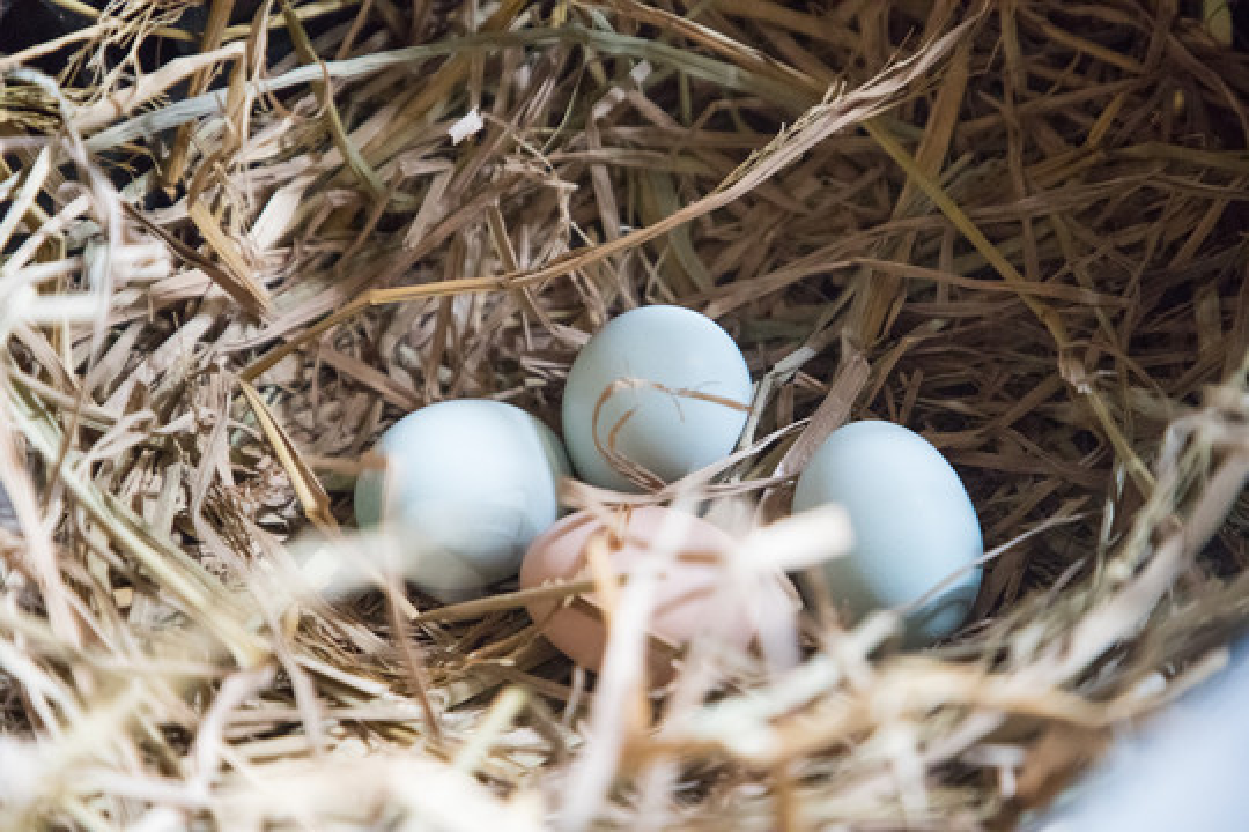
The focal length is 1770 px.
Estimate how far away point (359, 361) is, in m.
0.440
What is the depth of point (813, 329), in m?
0.447
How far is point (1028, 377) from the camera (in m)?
0.426
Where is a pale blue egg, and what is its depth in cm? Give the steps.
Location: (898, 528)
Edge pixels: (847, 426), (949, 634)
Size in the image = √((949 − 847)² + (634 − 426)²) = 232 px
Actual size ≈ 4.9 cm
Depth = focal length × actual size / size in the image = 1770 × 4.9 / 232 = 37.4 cm
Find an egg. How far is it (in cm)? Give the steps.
Location: (671, 590)
Edge pixels: (521, 569), (787, 599)
Size in the image = √((787 − 521)² + (599 − 569)²) = 268 px
Actual size ≈ 5.7 cm
Depth = focal length × actual size / size in the image = 1770 × 5.7 / 268 = 37.6 cm
